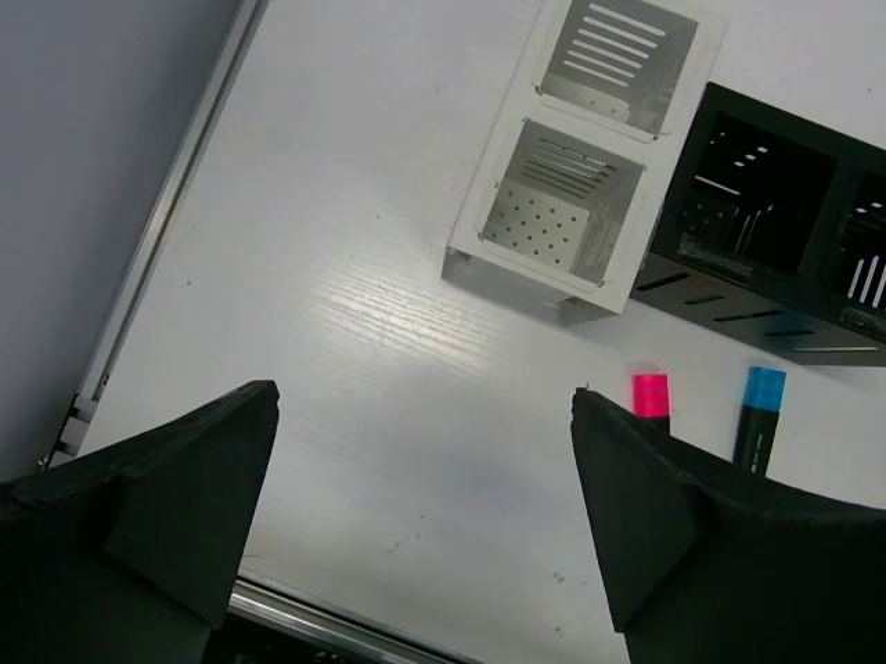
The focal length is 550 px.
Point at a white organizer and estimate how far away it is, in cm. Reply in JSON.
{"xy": [558, 215], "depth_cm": 41.5}
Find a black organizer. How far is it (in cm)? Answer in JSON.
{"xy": [780, 238], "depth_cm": 34.4}
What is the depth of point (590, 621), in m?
0.42
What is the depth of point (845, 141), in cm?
31.1
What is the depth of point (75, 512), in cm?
7.0
